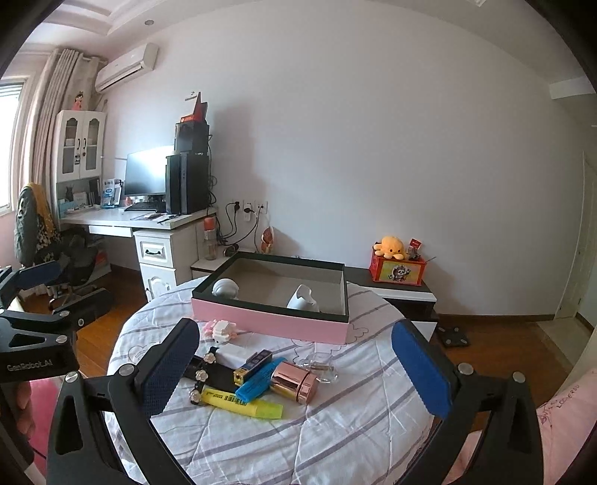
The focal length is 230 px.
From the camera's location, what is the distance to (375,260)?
1348 mm

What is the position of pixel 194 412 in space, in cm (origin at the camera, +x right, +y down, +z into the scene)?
(-11.8, 18.7, 21.0)

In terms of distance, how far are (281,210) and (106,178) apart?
1864 millimetres

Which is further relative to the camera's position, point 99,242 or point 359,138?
point 99,242

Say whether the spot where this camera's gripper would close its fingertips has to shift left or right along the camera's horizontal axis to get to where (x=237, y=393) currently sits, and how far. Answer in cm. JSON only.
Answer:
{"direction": "left", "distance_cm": 6.6}

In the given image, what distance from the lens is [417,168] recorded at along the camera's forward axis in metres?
1.258

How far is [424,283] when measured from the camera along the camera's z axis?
1298 millimetres

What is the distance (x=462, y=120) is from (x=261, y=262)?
5.497 ft

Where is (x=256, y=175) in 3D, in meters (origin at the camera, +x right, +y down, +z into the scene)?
(-0.242, -0.526, 1.431)

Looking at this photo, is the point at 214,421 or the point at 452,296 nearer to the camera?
the point at 214,421

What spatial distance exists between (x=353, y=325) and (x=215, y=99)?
1676 mm

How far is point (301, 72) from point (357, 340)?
5.199 feet

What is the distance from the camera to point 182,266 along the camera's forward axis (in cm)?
120.0

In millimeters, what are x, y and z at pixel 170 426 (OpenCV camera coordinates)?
(-141, 196, 181)

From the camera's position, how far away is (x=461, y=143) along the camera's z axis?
1135mm

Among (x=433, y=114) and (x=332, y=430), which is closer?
(x=332, y=430)

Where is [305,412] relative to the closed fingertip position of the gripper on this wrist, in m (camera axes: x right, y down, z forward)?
(0.013, 0.153, 0.102)

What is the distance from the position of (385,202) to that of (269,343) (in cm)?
127.9

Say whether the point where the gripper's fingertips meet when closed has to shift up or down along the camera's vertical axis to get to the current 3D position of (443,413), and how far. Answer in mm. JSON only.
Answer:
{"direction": "down", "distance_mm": 17}

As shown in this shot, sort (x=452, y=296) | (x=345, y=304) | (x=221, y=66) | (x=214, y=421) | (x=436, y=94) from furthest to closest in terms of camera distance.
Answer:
(x=452, y=296) → (x=221, y=66) → (x=436, y=94) → (x=345, y=304) → (x=214, y=421)

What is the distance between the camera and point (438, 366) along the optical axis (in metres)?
0.065

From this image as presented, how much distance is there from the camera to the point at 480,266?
4.460ft

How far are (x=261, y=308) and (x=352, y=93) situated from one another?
57.39 inches

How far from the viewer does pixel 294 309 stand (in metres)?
0.357

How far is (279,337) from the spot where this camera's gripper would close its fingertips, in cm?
26.4

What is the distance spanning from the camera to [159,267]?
113.6cm

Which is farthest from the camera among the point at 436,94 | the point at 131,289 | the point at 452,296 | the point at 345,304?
the point at 131,289
